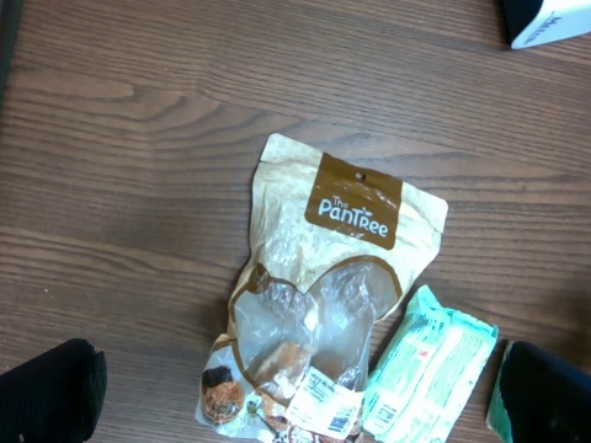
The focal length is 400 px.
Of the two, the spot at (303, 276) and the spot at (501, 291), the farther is the spot at (501, 291).
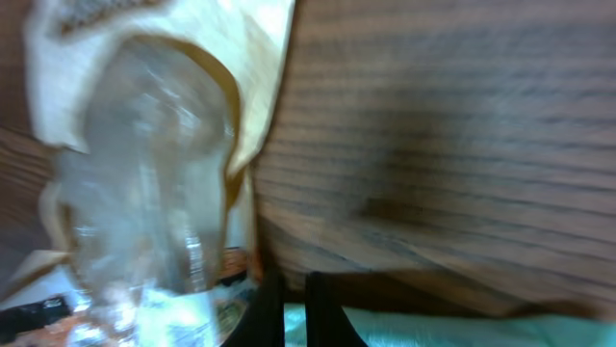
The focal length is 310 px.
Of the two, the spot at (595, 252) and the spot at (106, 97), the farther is the spot at (106, 97).
